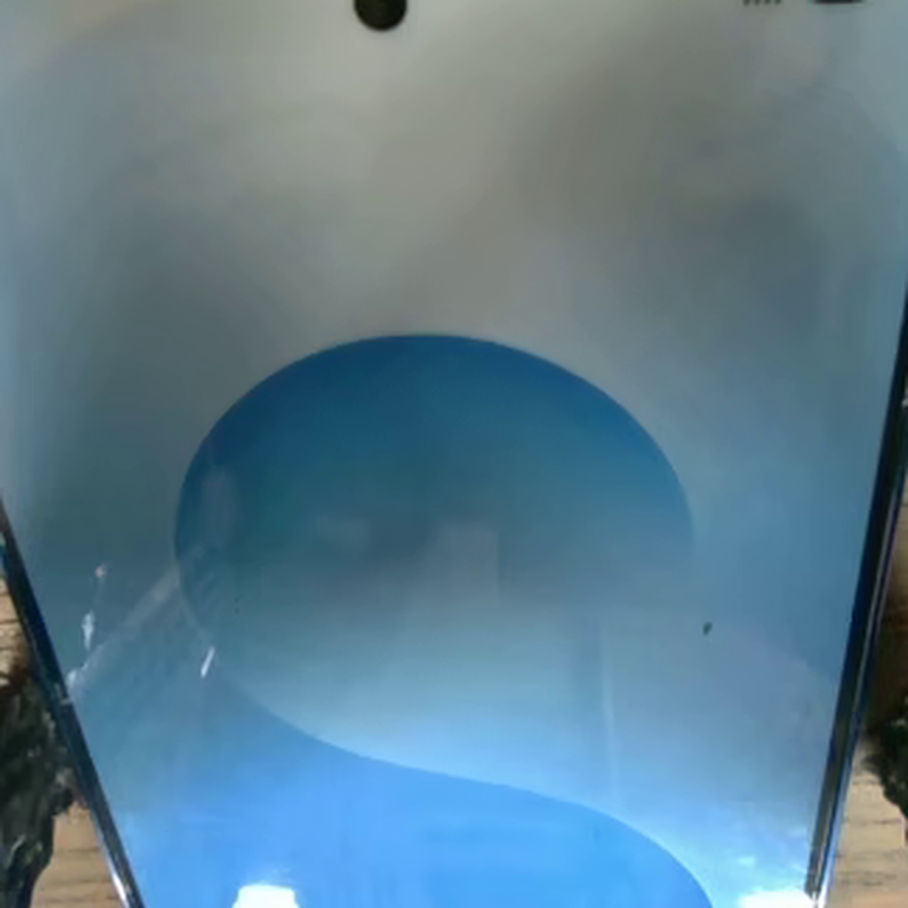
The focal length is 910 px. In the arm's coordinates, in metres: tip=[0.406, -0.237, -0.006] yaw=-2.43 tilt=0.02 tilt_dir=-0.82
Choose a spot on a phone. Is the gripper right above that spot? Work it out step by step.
Phone: pixel (416, 214)
Where the gripper would land: (486, 733)
Offset right in the image ≈ -0.006 m
Offset up in the image ≈ 0.056 m
Image right, in the arm's axes = (cos(yaw), sin(yaw)) = (cos(-2.43), sin(-2.43)) = (-0.757, -0.653)
Image up, in the arm's axes = (-sin(yaw), cos(yaw)) = (0.653, -0.757)
Move = offset right × image right + offset up × image up = -0.006 × (-0.757, -0.653) + 0.056 × (0.653, -0.757) = (0.041, -0.038) m
Target = tip + move = (0.406, -0.237) + (0.041, -0.038) = (0.447, -0.275) m
Length of the move = √(0.041² + (-0.038)²) = 0.056 m
Lined up (within 0.02 m)? 0.056 ≥ 0.02, so no
